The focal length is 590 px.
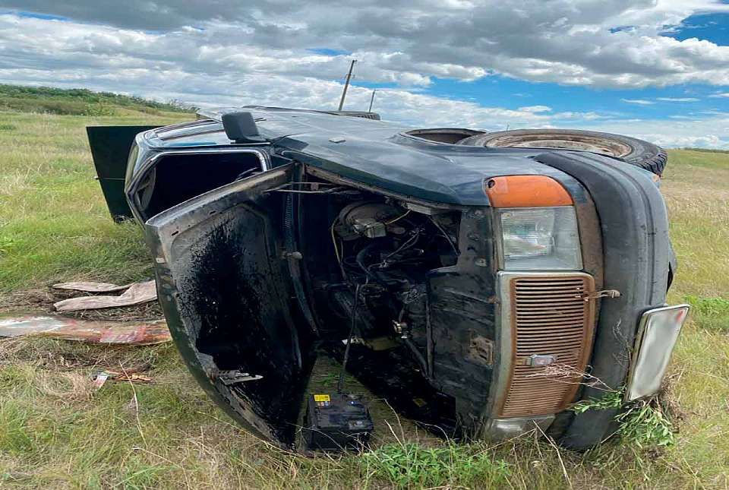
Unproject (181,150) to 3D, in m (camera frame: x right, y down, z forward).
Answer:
(-1.18, -0.60, 3.77)

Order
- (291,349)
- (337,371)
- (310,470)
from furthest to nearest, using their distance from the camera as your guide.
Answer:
(337,371), (291,349), (310,470)

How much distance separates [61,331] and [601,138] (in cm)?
356

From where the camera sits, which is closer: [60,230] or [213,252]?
[213,252]

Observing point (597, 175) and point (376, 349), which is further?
point (376, 349)

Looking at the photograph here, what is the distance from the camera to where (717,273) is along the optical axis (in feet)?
20.3

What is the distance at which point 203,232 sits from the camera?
8.20 ft

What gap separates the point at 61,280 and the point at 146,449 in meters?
2.81

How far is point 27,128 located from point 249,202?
20382 mm

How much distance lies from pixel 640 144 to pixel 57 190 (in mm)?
8049

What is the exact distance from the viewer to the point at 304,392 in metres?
3.06

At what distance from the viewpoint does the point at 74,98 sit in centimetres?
3959

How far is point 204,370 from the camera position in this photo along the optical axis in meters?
2.38

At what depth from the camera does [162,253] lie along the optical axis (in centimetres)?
222

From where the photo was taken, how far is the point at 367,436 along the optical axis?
2.73 meters

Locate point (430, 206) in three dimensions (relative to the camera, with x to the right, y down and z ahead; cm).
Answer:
(26, -15, 228)

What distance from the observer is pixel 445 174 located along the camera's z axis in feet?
7.55

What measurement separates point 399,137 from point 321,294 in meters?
0.93

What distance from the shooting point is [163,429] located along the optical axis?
288 cm

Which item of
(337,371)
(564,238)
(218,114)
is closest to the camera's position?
(564,238)

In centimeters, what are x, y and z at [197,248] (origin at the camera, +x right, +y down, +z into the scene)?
(-70, 1, 248)

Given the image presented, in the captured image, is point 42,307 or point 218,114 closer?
point 42,307

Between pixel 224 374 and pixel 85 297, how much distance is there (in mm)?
2482
